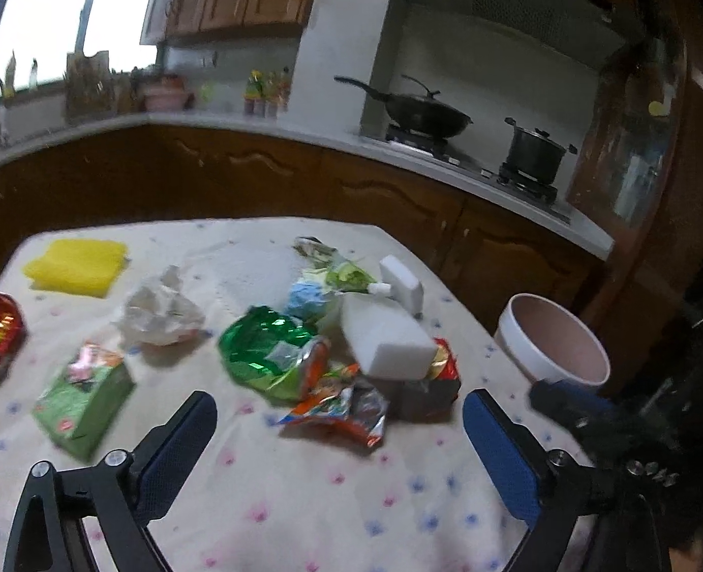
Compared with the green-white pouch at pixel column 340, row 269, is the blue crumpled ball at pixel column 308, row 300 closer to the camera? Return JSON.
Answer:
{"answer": true}
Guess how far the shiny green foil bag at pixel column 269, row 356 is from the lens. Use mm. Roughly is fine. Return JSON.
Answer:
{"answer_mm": 235}
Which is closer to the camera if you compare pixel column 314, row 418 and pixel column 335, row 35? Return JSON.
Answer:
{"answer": "pixel column 314, row 418"}
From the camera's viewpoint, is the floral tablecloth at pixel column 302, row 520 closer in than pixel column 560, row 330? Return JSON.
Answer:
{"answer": true}
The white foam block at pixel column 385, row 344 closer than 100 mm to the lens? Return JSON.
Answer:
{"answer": false}
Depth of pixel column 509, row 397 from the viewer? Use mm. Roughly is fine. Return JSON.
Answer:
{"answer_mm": 286}
